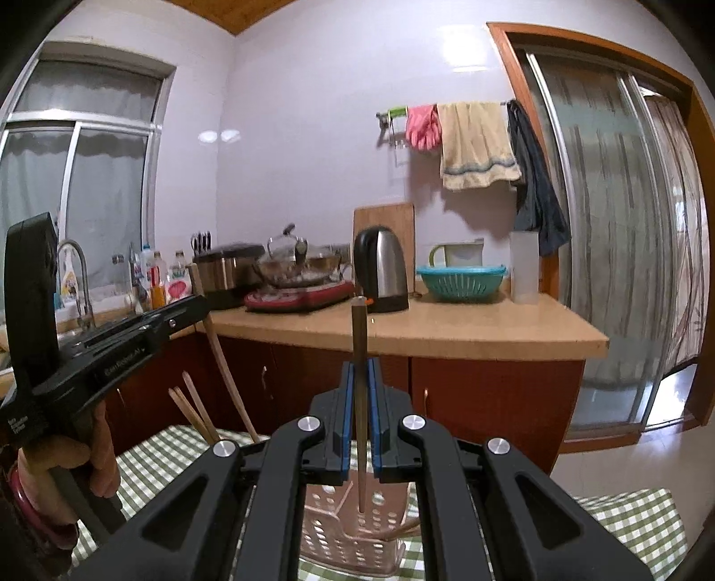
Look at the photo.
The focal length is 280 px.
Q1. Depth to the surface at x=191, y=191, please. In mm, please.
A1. 1304 mm

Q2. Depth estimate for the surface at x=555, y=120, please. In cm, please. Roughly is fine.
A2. 77 cm

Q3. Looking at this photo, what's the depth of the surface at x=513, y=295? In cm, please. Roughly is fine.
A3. 75 cm

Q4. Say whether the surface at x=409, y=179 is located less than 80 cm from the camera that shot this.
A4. nope

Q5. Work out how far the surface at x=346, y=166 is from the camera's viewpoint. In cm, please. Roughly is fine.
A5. 111 cm

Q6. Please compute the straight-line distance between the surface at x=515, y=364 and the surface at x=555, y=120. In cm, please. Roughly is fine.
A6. 112 cm

